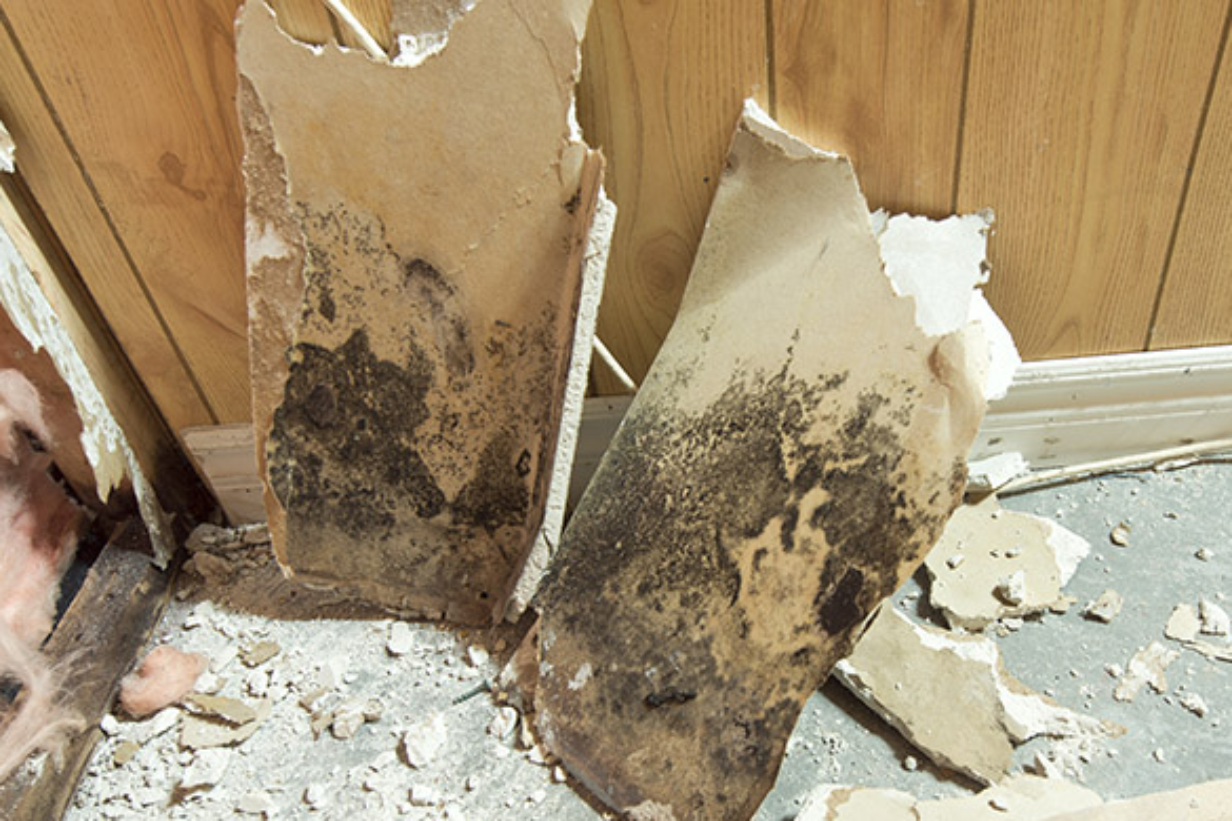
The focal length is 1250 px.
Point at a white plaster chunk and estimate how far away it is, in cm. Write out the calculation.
Pixel: (999, 565)
Endpoints: (927, 584), (1085, 544)
Size in pixels = sqrt((1085 - 927)^2 + (584 - 544)^2) = 163 px
True size: about 9.0 cm
Depth = focal length * true size / size in pixels = 1250 * 9.0 / 163 = 69.0 cm
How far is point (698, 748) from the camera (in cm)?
59.0
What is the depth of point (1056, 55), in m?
0.592
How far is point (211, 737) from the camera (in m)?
0.630
